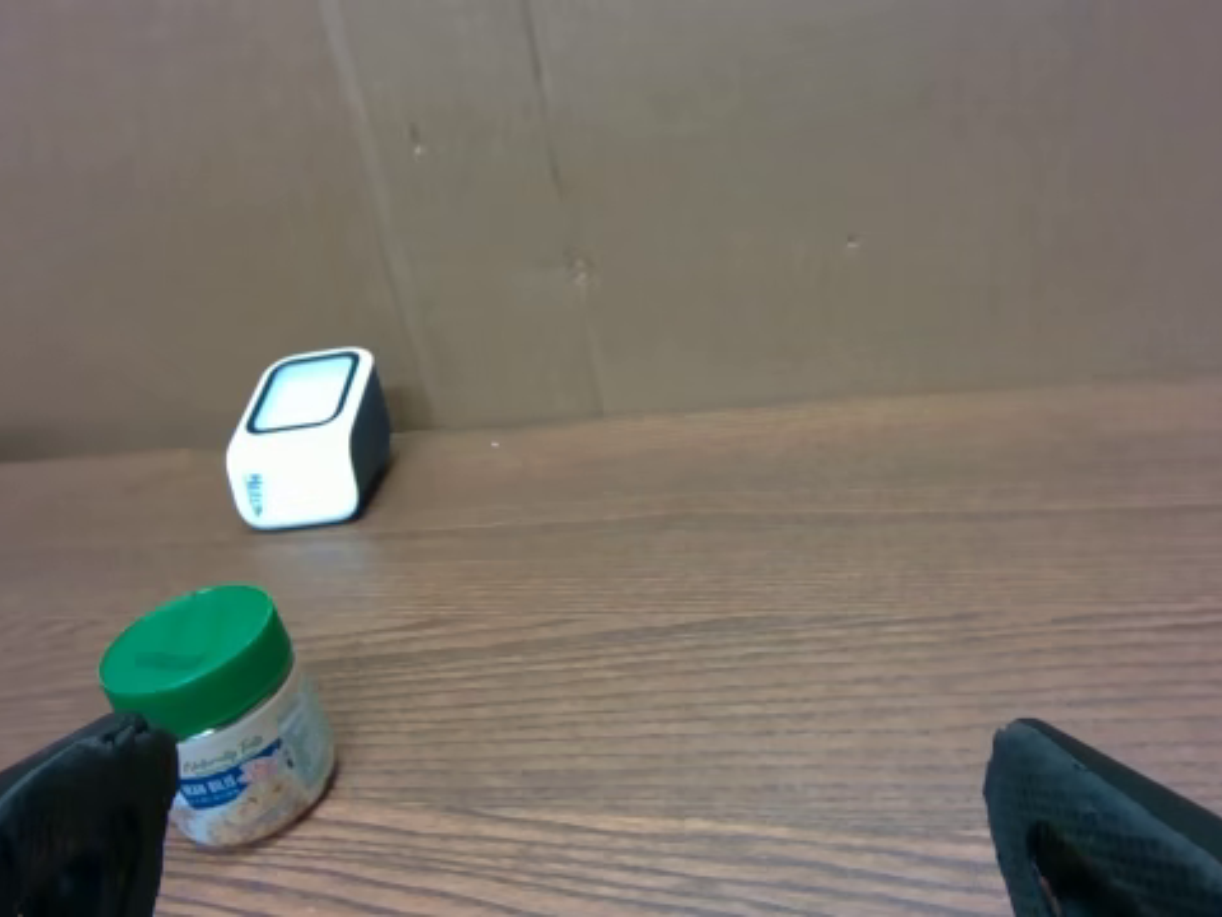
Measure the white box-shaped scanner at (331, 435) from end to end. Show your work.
Physical span: about 10.8 cm
Edges: (230, 447), (387, 430)
Apparent span = sqrt((387 - 230)^2 + (447 - 430)^2) = 158 px
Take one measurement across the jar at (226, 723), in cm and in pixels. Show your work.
Physical span: about 10.1 cm
Edges: (166, 603), (279, 829)
Apparent span = sqrt((279 - 166)^2 + (829 - 603)^2) = 253 px
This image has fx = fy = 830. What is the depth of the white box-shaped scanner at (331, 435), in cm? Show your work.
Distance = focal length * physical span / apparent span = 830 * 10.8 / 158 = 56.7 cm
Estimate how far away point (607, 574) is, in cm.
45.7
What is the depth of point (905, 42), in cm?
50.1
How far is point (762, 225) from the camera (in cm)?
56.9
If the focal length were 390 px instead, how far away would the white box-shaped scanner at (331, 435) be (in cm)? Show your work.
Distance = focal length * physical span / apparent span = 390 * 10.8 / 158 = 26.7 cm
